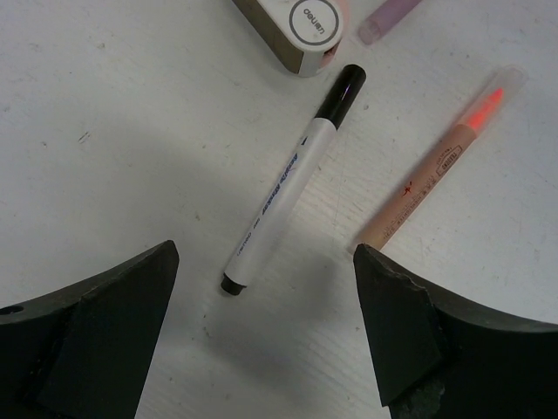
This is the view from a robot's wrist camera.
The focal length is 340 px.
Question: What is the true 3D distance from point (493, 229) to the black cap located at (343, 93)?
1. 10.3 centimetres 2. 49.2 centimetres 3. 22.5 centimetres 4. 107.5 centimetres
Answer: 1

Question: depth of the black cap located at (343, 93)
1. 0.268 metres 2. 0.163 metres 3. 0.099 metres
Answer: 2

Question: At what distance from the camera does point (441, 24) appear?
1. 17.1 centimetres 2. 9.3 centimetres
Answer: 1

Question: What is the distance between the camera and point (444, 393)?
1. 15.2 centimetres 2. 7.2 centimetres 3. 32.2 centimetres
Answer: 2

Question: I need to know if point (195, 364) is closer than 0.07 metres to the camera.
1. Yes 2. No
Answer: 2

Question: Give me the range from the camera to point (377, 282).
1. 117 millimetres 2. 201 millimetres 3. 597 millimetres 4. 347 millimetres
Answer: 1

